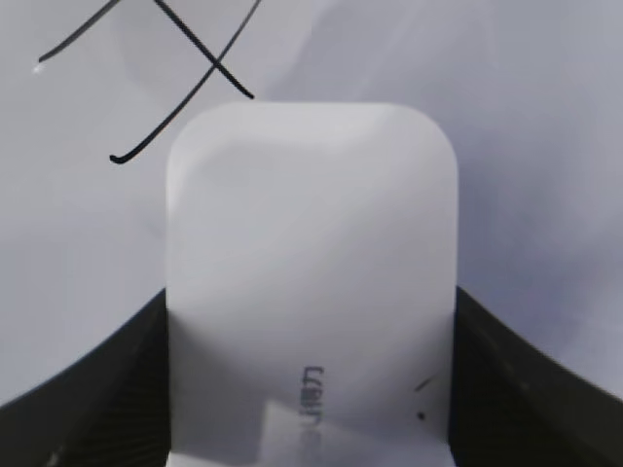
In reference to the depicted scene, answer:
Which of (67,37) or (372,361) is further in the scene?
(67,37)

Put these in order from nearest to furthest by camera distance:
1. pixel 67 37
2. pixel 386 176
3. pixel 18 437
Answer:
pixel 18 437, pixel 386 176, pixel 67 37

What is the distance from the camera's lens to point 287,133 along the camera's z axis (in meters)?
0.098

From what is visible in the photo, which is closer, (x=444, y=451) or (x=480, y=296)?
(x=444, y=451)

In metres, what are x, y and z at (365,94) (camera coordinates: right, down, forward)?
(0.018, -0.042, 0.166)

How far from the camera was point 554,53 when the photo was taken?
16.2cm

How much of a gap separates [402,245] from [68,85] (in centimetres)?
13.4

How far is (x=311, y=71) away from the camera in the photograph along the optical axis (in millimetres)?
164

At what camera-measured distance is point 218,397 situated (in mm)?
101

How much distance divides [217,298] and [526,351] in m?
0.060

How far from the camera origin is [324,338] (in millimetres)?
99

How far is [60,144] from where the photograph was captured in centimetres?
17.0

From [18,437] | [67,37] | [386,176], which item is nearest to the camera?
[18,437]

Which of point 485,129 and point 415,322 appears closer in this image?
point 415,322

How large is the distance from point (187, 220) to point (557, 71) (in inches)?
5.30

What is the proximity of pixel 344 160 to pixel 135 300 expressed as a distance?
114 millimetres

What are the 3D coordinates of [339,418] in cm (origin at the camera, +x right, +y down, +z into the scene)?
(0.5, 4.2, 10.0)

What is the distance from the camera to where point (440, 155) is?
9.9 cm

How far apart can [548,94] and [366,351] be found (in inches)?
4.59

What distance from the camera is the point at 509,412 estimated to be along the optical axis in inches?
3.05

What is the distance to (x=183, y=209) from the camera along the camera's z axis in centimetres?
9.9

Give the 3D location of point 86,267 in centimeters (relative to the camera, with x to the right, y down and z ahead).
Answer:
(-8.3, 1.9, 17.5)

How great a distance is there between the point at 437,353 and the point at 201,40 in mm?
127
